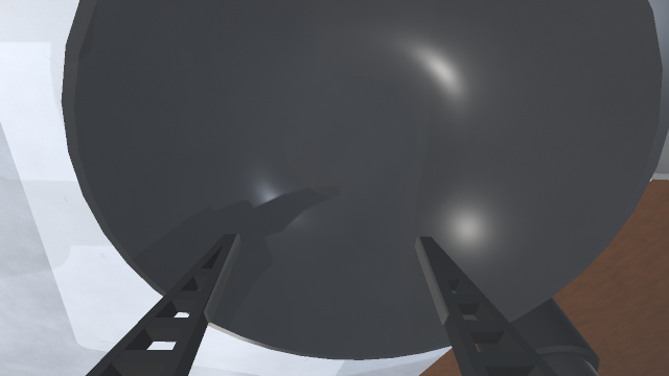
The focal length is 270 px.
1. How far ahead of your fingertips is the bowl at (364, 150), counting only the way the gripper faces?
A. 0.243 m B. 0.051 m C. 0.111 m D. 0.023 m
B.
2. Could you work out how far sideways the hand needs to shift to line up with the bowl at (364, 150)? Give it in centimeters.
Right 1.9 cm
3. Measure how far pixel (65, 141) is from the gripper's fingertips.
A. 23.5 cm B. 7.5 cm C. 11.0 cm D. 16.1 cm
D.
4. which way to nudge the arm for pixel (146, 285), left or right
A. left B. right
A.
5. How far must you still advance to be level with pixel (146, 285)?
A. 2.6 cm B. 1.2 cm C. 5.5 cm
C.
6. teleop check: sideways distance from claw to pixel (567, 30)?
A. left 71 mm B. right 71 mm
B.
